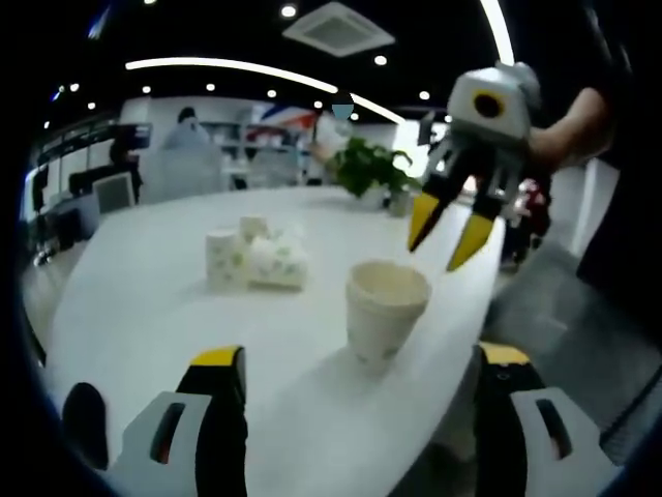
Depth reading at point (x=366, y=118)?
5168 mm

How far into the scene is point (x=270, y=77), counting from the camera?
3654 mm

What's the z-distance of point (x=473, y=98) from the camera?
122 mm

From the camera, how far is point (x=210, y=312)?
235 mm

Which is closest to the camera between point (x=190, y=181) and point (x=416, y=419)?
point (x=416, y=419)

